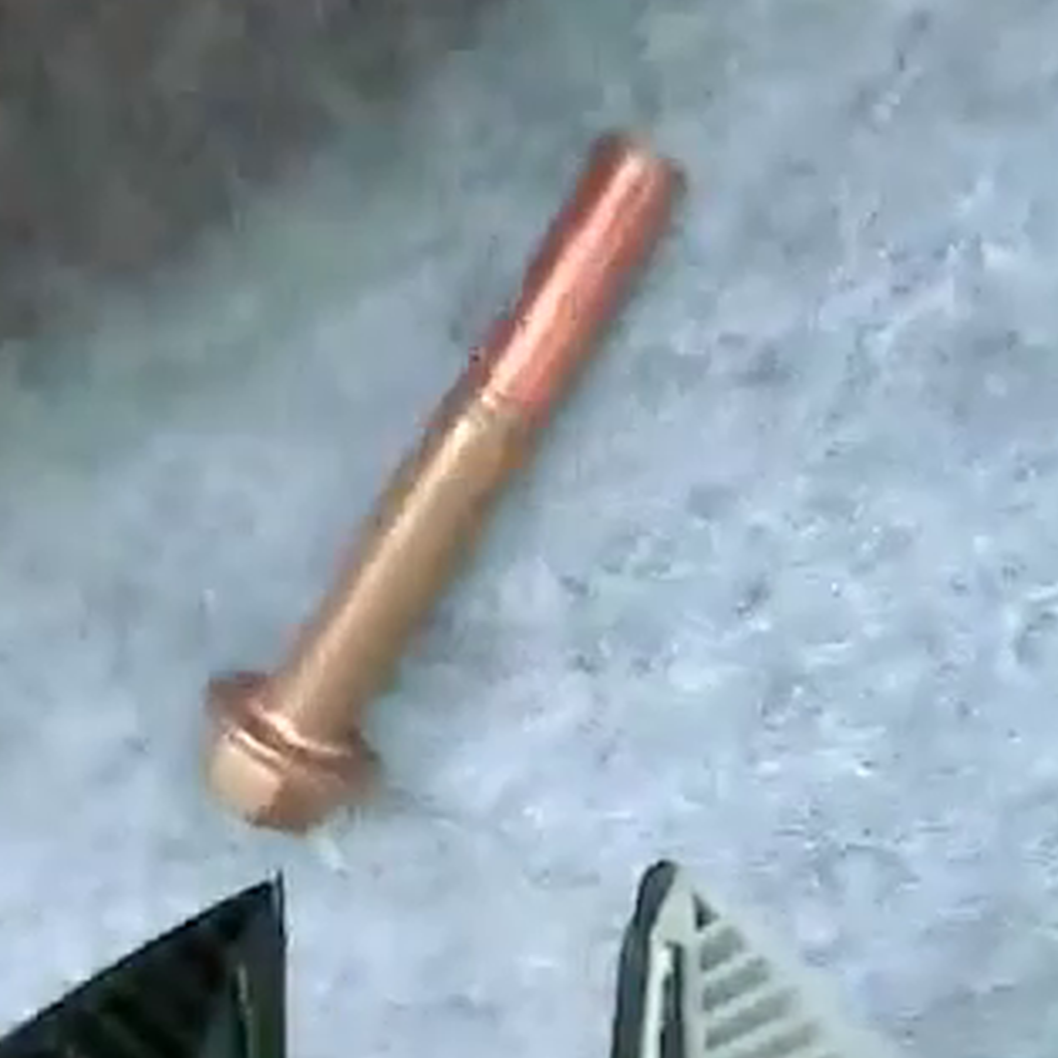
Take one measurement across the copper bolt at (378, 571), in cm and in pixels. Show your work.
Physical span ~ 7.0 cm
Opposite edges: (246, 816), (614, 138)
Apparent span = sqrt((614 - 246)**2 + (816 - 138)**2) = 771 px
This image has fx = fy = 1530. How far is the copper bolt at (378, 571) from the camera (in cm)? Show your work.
Distance from the camera = focal length * physical span / apparent span = 1530 * 7.0 / 771 = 13.9 cm
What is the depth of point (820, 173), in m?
0.126
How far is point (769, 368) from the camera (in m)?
0.134
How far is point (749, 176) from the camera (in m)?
0.126
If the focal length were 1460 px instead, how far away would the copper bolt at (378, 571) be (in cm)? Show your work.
Distance from the camera = focal length * physical span / apparent span = 1460 * 7.0 / 771 = 13.3 cm
